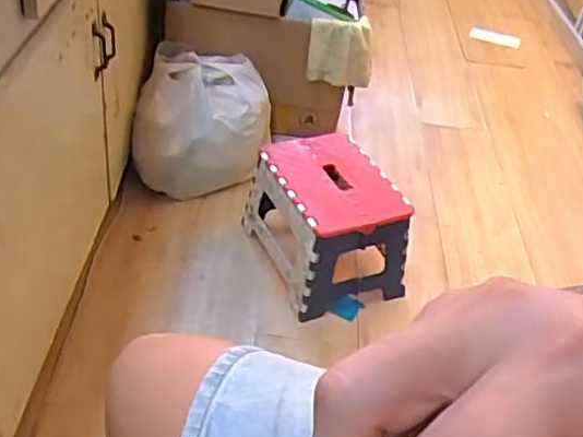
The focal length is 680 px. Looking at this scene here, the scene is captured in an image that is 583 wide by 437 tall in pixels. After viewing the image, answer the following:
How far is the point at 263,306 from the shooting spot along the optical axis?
129.2cm

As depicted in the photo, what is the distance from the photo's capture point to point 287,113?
173.2cm

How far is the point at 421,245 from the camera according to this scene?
4.712 feet

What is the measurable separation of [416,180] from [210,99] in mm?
531

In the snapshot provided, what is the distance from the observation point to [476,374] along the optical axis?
0.188 meters

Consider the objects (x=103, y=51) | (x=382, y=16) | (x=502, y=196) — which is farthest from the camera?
(x=382, y=16)

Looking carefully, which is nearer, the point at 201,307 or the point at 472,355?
the point at 472,355

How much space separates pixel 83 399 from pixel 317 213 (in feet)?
1.665

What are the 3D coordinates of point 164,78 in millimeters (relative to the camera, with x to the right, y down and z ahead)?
(-280, -309, 1470)

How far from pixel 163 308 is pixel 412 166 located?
0.723 m

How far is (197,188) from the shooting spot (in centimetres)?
149.7

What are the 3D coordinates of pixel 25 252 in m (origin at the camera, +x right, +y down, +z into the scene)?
(-0.370, 0.048, 0.928)

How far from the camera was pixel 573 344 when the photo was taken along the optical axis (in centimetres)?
17.8

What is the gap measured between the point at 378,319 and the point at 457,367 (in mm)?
1163

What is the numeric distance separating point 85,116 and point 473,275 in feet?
2.825

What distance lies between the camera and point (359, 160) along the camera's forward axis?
1344 millimetres

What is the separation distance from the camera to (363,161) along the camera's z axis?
1.340m

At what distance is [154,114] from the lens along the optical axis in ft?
4.768

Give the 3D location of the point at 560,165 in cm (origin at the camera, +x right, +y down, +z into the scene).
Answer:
(71.8, -14.2, 184.5)

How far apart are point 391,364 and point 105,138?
3.937ft

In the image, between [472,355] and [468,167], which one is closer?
[472,355]

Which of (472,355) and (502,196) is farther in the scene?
(502,196)

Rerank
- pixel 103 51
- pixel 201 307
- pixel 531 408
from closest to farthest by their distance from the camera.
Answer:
pixel 531 408, pixel 103 51, pixel 201 307
